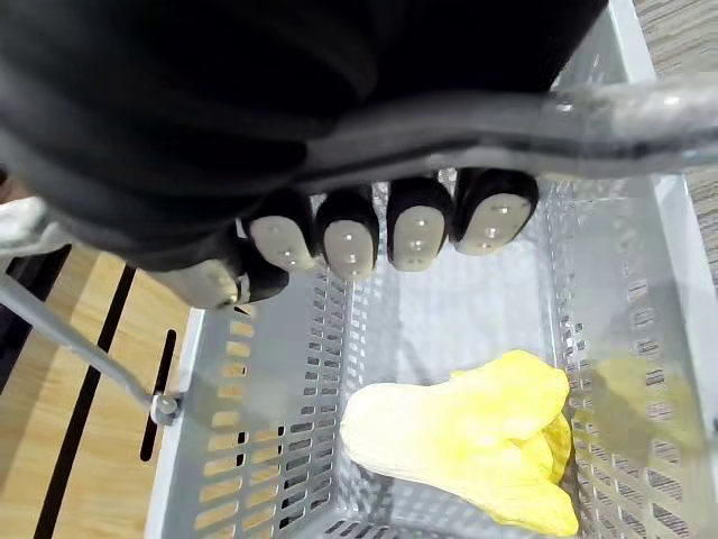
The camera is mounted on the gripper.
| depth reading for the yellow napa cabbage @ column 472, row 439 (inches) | 9.2 |
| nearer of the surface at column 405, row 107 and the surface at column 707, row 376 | surface at column 405, row 107 |
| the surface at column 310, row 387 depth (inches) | 11.6 |
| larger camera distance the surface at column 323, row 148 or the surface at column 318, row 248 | surface at column 318, row 248 |
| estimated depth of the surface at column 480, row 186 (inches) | 2.9 |
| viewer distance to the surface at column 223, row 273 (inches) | 3.5 |
